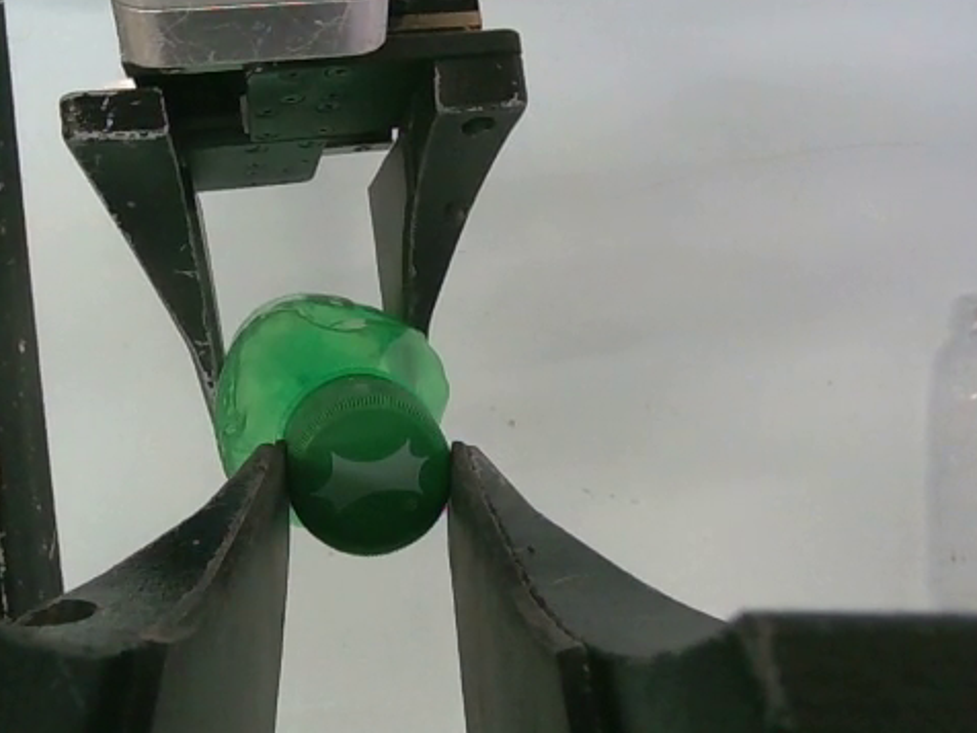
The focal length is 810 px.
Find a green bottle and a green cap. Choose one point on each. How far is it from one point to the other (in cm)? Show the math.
Green bottle: at (296, 368), depth: about 17.1 cm
Green cap: at (364, 444), depth: about 13.5 cm
Offset in the image plane: about 2.0 cm
Depth offset = 17.1 - 13.5 = 3.6 cm
Total distance = sqrt(offset in the image plane^2 + depth offset^2) = sqrt(2.0^2 + 3.6^2) = 4.1 cm
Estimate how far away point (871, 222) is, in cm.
54.2
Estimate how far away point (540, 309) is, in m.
0.478
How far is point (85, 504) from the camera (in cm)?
40.6
